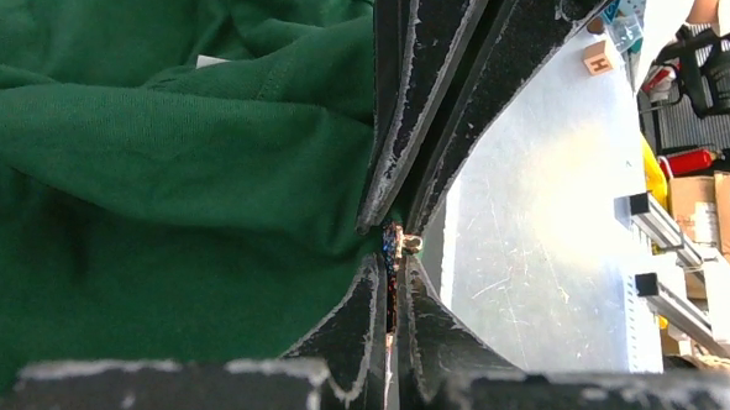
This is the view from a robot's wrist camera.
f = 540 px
Operator: How long is a straight line from the fingertips to the green fabric @ column 114, row 189?
[A] 0.055m [B] 0.029m [C] 0.102m
Robot: C
